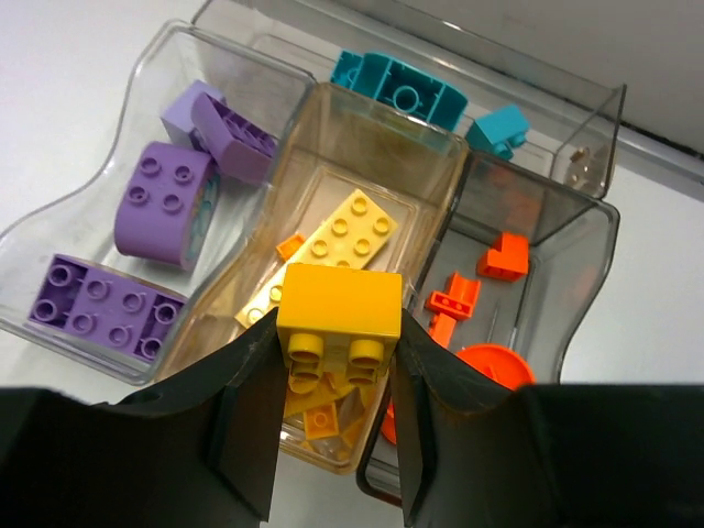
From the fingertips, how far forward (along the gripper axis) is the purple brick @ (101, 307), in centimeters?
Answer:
2.4 centimeters
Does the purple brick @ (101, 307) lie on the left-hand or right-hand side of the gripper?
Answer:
left
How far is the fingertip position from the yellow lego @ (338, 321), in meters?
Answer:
0.041 meters
